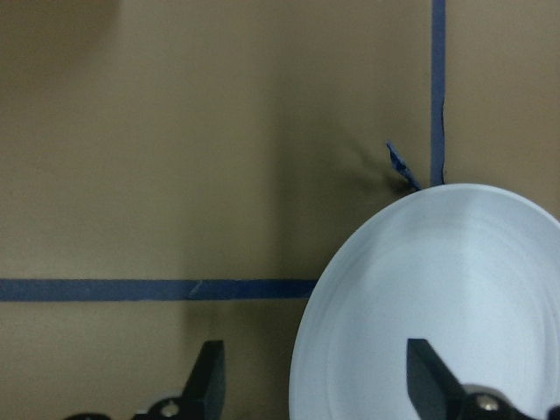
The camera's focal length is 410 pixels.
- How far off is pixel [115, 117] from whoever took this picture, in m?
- 0.196 m
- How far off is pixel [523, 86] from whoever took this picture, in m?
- 0.262 m
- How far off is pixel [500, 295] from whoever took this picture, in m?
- 0.245 m
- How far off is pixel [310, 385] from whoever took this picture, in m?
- 0.198 m
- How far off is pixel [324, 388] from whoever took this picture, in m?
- 0.207 m
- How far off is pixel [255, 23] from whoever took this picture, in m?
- 0.216 m
